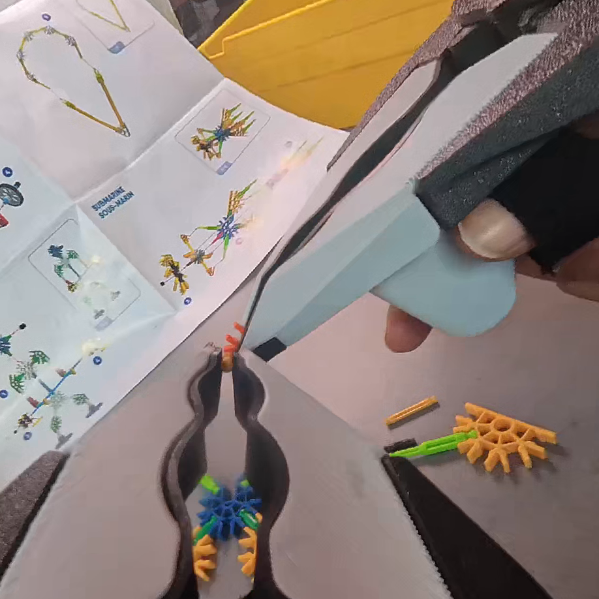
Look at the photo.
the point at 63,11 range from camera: 45 centimetres
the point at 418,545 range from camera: 8 centimetres
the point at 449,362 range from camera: 27 centimetres
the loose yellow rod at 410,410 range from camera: 25 centimetres
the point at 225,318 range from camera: 38 centimetres
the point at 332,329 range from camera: 32 centimetres
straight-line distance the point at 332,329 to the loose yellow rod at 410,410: 9 centimetres
